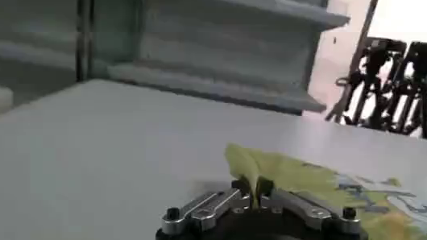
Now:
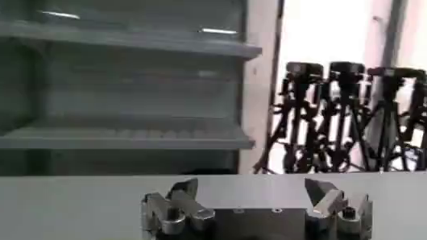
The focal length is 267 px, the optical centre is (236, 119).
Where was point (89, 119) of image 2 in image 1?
[175, 65]
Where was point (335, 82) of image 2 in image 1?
[411, 63]
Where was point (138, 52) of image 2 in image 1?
[225, 9]
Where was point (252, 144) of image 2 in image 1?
[321, 106]
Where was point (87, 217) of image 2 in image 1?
[235, 125]
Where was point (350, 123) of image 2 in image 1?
[417, 107]
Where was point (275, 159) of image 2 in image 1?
hidden
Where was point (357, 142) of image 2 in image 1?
[419, 127]
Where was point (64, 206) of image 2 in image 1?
[214, 115]
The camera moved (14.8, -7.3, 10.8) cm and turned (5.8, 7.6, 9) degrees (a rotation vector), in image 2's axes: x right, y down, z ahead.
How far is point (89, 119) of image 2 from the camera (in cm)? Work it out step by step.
Same point in image 1: (175, 65)
Lens distortion: small
Corrected for the turn = (175, 65) rotated by (-5.8, -7.6, -9) degrees = (132, 104)
Shift in x = 132 − 89 = 43 px
Pixels from centre = 132 − 236 = -104 px
Depth = (focal length × move right − pixels from centre × move ahead) ÷ shift = (267 × 14.8 − (-104) × 10.8) ÷ 43 = (3951.6 − (-1123.2)) ÷ 43 = 5074.8 ÷ 43 = 118.0 cm
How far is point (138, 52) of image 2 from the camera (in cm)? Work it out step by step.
Same point in image 1: (225, 9)
Lens distortion: small
Corrected for the turn = (225, 9) rotated by (-5.8, -7.6, -9) degrees = (175, 43)
Shift in x = 175 − 138 = 37 px
Pixels from centre = 175 − 236 = -61 px
Depth = (focal length × move right − pixels from centre × move ahead) ÷ shift = (267 × 14.8 − (-61) × 10.8) ÷ 37 = (3951.6 − (-658.8)) ÷ 37 = 4610.4 ÷ 37 = 124.6 cm
